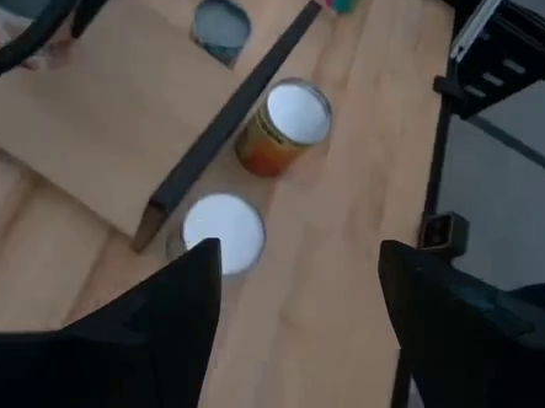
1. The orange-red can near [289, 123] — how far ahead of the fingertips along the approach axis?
268 mm
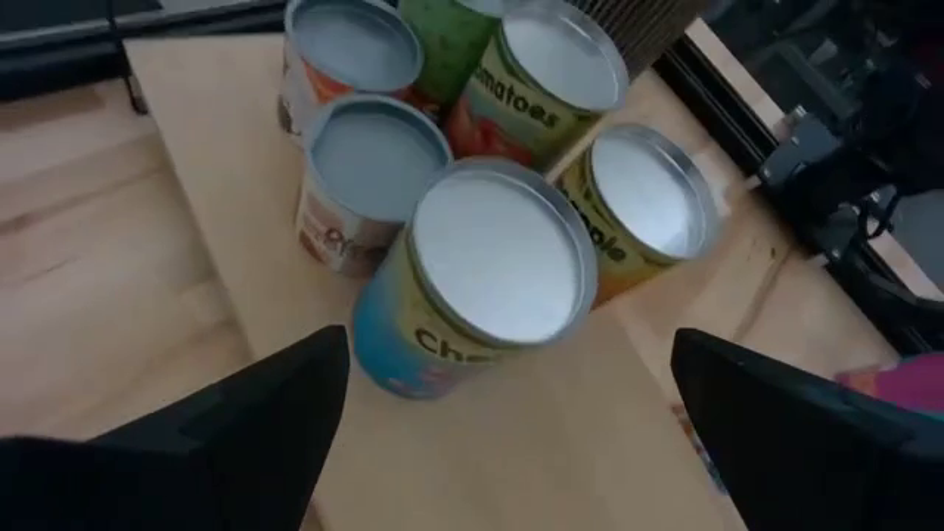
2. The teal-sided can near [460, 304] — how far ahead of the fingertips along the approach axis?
32 mm
